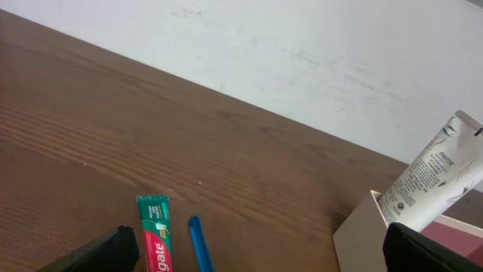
1. If only the left half of the picture were blacked out, would the white Pantene tube be mostly blacked out too?
No.
2. If someone looks at a mirrored copy of this photo, which side, right or left, should they search for the white Pantene tube?
Left.
